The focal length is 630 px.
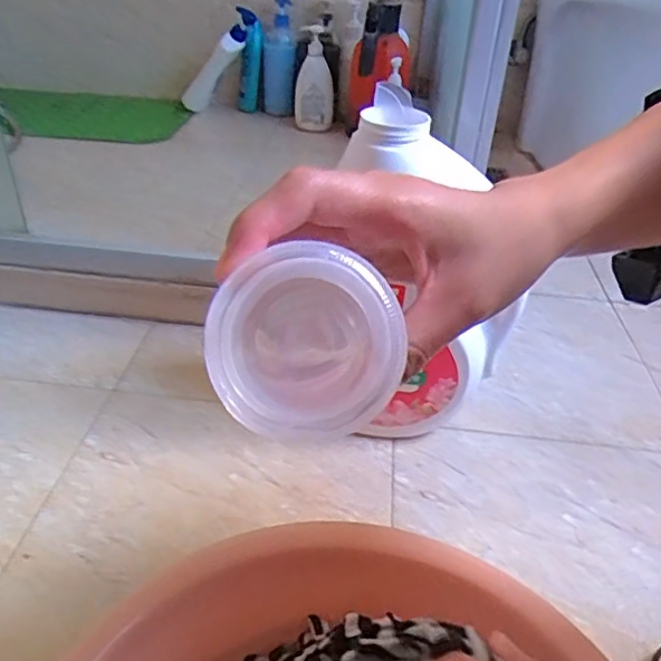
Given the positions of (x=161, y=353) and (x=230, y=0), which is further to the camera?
(x=230, y=0)

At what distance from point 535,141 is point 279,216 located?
1.37 m

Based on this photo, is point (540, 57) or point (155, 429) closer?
point (155, 429)

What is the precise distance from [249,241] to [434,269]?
68mm

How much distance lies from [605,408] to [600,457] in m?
0.08

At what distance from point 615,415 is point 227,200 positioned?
0.74m

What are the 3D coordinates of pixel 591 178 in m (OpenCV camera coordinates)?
(0.116, -0.068, 0.280)

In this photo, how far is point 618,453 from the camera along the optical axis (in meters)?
0.64

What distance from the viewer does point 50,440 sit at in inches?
23.99

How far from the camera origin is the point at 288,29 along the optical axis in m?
1.47

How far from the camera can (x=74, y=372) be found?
2.290 ft

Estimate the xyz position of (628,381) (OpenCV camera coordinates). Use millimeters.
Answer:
(343, 58, 734)

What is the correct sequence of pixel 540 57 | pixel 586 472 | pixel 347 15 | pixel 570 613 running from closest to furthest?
1. pixel 570 613
2. pixel 586 472
3. pixel 540 57
4. pixel 347 15

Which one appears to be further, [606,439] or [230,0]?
[230,0]

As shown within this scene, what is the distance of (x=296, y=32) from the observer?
58.26 inches

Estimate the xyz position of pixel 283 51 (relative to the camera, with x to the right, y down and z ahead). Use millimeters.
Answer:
(-117, -683, 1511)

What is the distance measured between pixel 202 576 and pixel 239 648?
0.06m

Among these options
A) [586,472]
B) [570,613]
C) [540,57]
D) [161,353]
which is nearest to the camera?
[570,613]

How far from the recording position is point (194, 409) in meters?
0.66

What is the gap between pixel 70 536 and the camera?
20.41 inches

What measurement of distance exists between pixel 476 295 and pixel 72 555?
429mm

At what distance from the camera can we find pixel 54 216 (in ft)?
3.43

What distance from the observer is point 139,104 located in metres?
1.55
